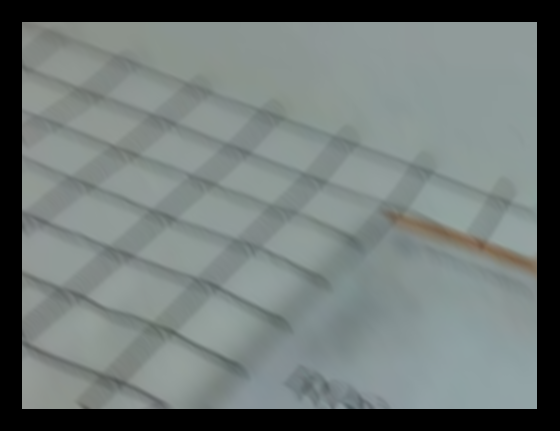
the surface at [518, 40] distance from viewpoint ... 65.2 centimetres
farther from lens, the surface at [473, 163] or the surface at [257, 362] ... the surface at [473, 163]
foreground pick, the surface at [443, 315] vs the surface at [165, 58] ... the surface at [443, 315]
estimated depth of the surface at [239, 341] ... 55.7 centimetres
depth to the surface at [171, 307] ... 57.2 centimetres
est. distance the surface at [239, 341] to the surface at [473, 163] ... 21.5 centimetres
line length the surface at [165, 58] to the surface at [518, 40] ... 22.4 centimetres
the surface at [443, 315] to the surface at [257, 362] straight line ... 9.7 centimetres
